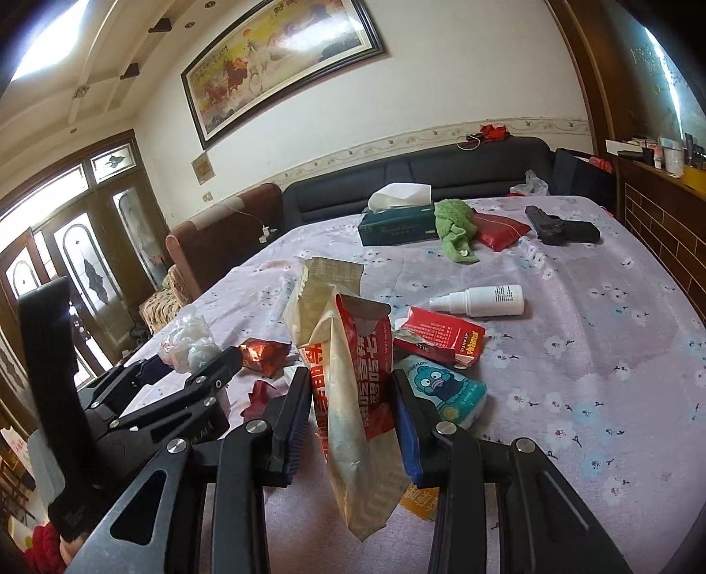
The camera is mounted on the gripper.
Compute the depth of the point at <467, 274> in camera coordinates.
I'd say 0.322 metres.
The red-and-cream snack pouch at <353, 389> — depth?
Somewhere near 0.097 metres.
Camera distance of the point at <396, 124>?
Roughly 1.426 metres from the viewpoint.
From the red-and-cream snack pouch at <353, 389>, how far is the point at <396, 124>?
Around 1.797 metres, point to point.
